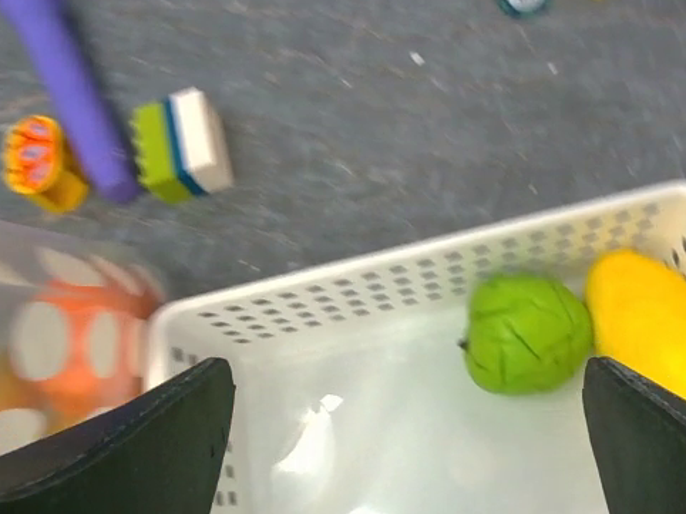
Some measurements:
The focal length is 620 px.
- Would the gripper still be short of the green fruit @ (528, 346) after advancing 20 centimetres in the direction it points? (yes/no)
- no
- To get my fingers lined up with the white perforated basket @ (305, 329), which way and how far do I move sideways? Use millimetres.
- The side offset from the fingertips to the white perforated basket @ (305, 329) works out to 64 millimetres to the left.
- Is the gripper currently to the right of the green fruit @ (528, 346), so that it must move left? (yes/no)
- no
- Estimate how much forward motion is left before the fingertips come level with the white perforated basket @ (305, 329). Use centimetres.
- The remaining forward travel before the fingers are even with the white perforated basket @ (305, 329) is 14 centimetres.
